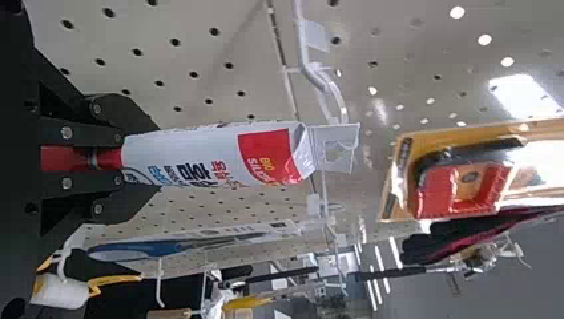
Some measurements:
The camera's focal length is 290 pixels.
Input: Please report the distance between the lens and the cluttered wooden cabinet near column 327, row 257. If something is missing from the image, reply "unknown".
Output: unknown
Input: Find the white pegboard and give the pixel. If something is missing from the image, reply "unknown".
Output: column 200, row 60
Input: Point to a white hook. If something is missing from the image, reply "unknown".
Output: column 319, row 80
